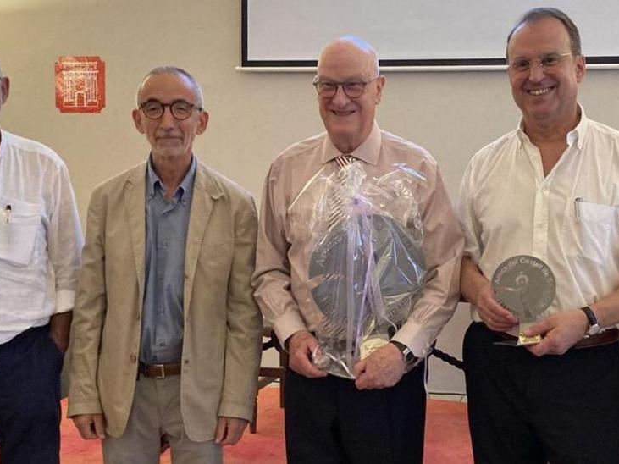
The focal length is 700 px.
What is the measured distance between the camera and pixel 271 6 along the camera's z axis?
14.6 ft

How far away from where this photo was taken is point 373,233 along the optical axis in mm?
1809

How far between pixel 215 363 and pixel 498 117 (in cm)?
274

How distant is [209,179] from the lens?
2120 mm

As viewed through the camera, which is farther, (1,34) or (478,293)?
(1,34)

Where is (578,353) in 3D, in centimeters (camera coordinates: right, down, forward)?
(70, 32, 178)

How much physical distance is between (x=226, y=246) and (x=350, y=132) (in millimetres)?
506

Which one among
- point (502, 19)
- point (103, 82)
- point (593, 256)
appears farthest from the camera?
point (103, 82)

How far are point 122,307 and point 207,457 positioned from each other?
0.50 metres

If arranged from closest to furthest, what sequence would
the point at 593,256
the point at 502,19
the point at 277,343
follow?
1. the point at 593,256
2. the point at 277,343
3. the point at 502,19

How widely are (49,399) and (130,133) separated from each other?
292cm

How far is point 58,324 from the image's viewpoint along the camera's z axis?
229 centimetres

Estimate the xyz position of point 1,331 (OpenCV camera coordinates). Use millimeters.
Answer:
(-897, 292, 2168)

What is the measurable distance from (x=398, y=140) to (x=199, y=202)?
1.98 ft

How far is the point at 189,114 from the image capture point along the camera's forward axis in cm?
206

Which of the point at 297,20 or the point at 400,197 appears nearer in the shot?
the point at 400,197

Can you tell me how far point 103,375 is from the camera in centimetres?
211

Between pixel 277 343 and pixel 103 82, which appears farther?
pixel 103 82

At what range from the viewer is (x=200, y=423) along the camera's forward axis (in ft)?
6.74

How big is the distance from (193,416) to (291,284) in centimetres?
47

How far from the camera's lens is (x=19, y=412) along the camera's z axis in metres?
2.19

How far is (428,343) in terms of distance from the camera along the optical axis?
6.10ft

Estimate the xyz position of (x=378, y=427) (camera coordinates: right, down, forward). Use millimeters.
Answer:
(186, 520, 1869)
